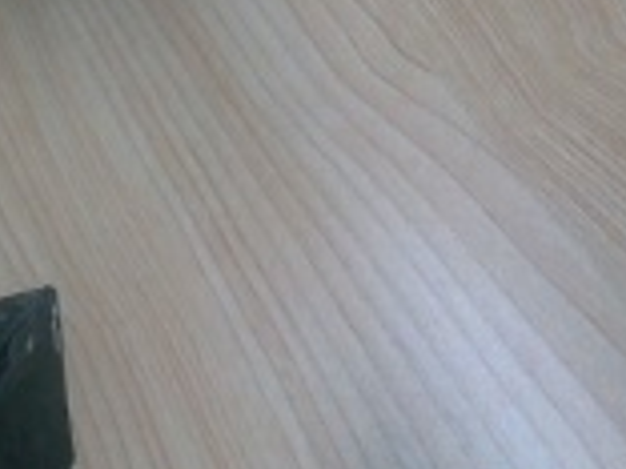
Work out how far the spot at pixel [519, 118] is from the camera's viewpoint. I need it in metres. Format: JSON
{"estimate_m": 0.226}
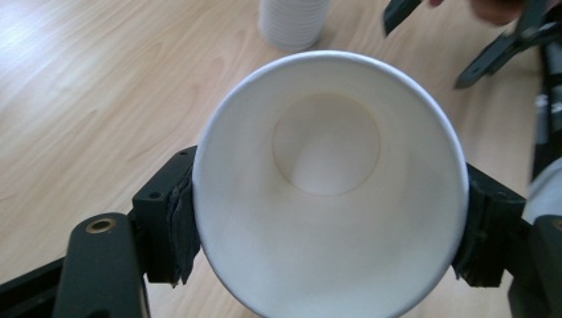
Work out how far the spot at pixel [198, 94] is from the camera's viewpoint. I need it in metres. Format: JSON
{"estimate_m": 0.285}
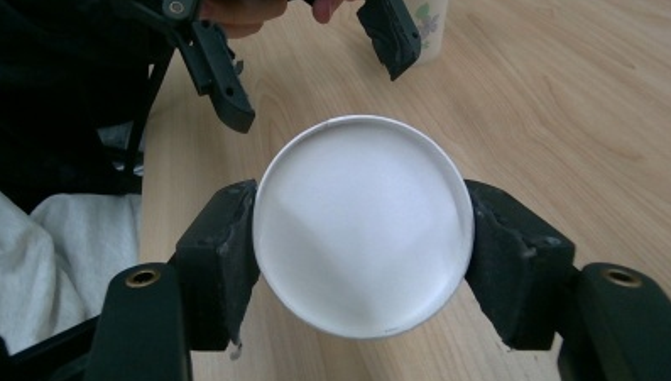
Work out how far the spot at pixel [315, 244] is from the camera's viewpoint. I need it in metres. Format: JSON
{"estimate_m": 0.089}
